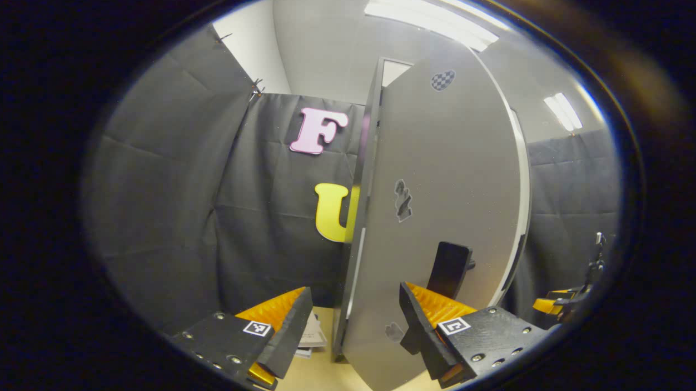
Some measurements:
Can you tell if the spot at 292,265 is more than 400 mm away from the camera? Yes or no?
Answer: Yes.
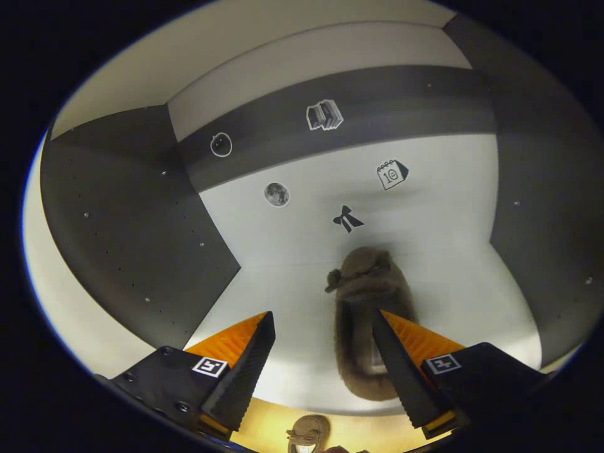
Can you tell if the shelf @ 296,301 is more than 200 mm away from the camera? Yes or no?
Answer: Yes.
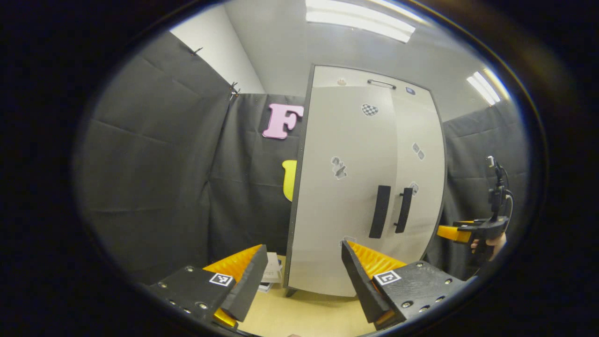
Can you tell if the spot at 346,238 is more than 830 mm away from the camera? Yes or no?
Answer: No.
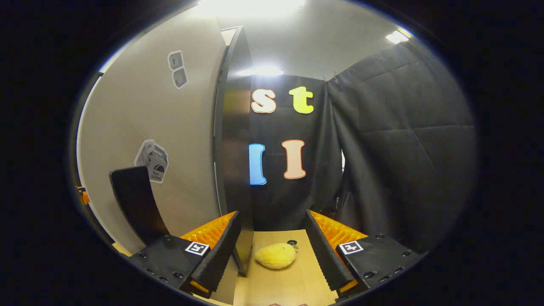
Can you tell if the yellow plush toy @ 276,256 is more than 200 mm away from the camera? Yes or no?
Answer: Yes.
